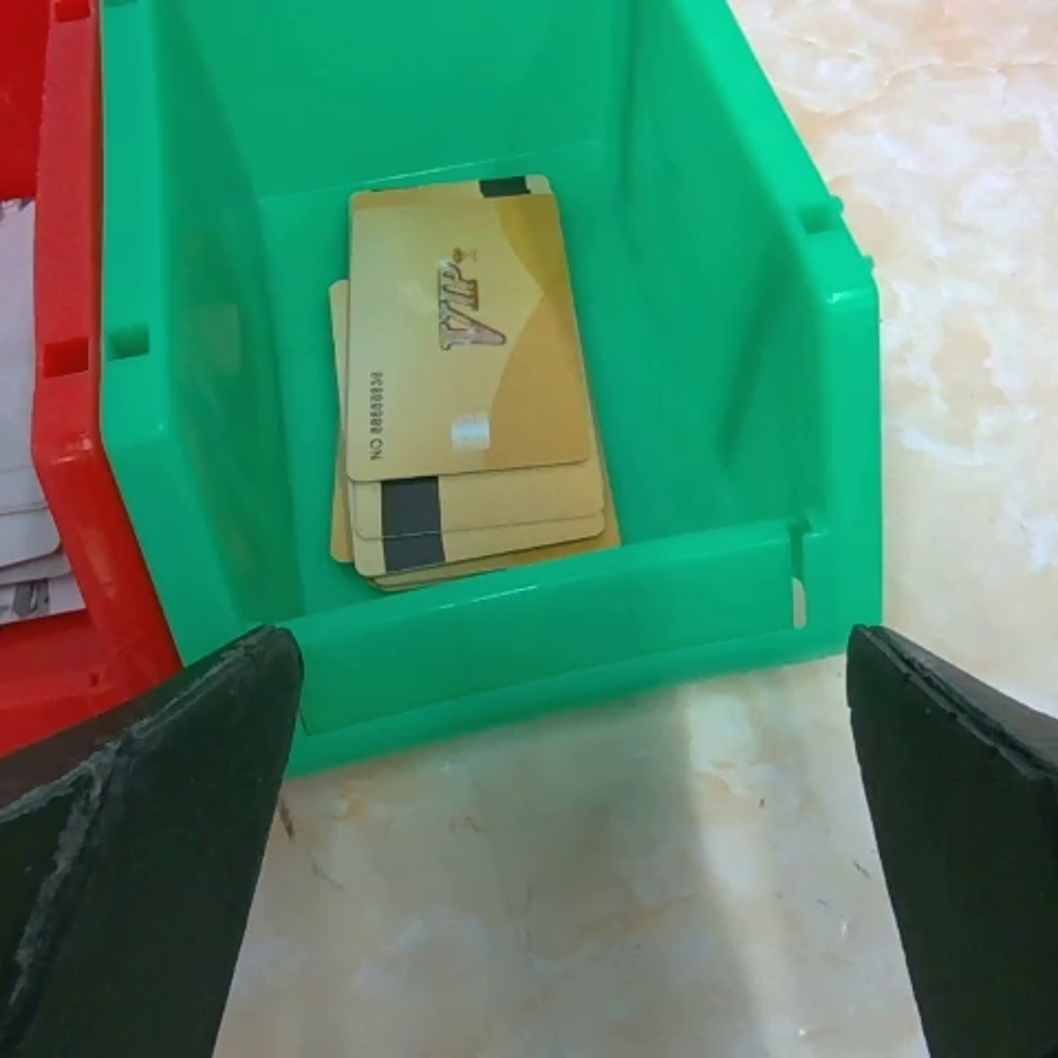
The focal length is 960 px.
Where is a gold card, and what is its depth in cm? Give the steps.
Location: (466, 364)
Opposite edges: (349, 338), (573, 322)
Span in pixels = √((573 − 349)² + (338 − 322)²) = 225 px
Physical span ≈ 5.4 cm
Depth = focal length × physical span / span in pixels = 960 × 5.4 / 225 = 23.0 cm
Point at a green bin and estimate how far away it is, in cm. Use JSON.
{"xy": [283, 104], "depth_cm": 24.2}
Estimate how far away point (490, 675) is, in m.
0.166
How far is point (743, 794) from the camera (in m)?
0.191
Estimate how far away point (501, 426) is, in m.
0.216
